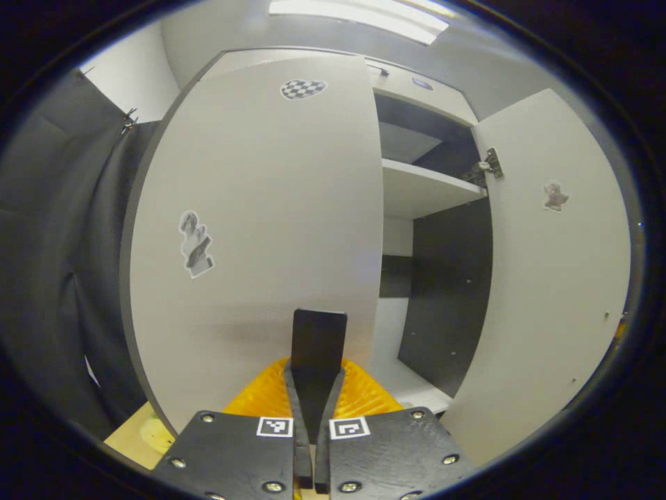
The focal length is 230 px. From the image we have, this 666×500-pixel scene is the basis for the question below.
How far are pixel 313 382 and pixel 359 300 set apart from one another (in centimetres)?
9.7

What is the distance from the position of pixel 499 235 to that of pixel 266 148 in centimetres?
34.9

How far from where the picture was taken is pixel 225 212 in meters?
0.169

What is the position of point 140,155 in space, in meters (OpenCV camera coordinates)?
(-0.209, -0.124, 0.154)

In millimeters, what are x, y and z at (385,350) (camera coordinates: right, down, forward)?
(139, 285, 499)

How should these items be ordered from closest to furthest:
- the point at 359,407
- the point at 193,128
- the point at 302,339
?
the point at 359,407 < the point at 302,339 < the point at 193,128

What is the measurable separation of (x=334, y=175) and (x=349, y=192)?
23 millimetres

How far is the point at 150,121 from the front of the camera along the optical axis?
6.15 inches

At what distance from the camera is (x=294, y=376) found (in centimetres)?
11.3

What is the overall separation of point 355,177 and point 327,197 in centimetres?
3.8

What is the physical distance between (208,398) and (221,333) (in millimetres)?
94

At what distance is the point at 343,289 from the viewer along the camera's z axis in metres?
0.190

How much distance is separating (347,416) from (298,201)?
0.584 feet

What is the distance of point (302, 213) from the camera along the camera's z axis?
186mm

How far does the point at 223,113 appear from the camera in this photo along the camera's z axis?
17.3 cm

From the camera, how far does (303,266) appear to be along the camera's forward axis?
0.600ft

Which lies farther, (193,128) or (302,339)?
(193,128)

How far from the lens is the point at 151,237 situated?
0.150m

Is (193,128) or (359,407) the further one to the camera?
(193,128)

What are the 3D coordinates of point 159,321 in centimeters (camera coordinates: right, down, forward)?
(-15.6, 7.4, 14.6)

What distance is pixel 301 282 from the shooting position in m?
0.181

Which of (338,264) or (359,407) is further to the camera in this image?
(338,264)

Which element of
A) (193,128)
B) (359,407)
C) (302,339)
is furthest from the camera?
(193,128)
